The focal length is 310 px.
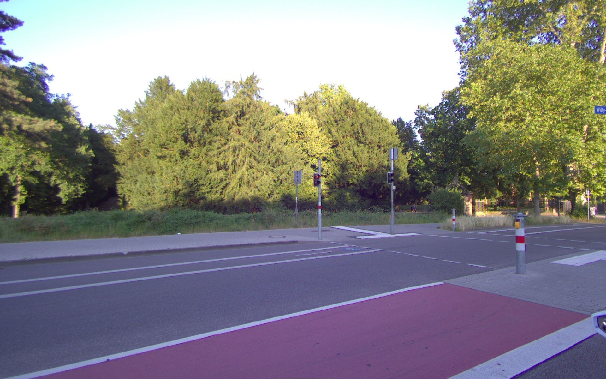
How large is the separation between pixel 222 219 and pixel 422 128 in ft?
127

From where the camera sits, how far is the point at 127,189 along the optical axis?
127 ft

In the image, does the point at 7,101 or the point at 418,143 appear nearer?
the point at 7,101

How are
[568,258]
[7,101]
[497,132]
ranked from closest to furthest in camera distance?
[568,258], [497,132], [7,101]

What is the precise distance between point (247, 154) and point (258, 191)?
13.7 feet

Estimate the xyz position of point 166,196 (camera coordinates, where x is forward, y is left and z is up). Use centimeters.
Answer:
(3132, 1400, -47)

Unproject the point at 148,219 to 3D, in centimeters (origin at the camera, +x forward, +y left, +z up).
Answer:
(1472, 741, -128)

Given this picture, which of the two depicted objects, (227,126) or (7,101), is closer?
(7,101)

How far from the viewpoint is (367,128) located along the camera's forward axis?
39680 mm

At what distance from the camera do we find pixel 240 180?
34.6 metres

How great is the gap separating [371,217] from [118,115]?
3829 centimetres

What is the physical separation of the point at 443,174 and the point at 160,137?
3886 centimetres

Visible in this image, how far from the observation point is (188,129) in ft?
109

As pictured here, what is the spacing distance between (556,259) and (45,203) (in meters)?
58.1

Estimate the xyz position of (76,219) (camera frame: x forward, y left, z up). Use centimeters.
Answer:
(1402, 1034, -118)

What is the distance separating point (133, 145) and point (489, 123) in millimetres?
43146

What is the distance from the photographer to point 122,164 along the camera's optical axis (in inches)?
1532

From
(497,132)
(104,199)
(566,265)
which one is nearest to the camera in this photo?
(566,265)

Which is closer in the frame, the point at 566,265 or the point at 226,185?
the point at 566,265

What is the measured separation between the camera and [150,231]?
14482 millimetres

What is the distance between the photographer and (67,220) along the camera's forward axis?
13.6 meters

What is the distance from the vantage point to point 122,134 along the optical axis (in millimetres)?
42633

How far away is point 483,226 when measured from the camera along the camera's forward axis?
18.9 metres
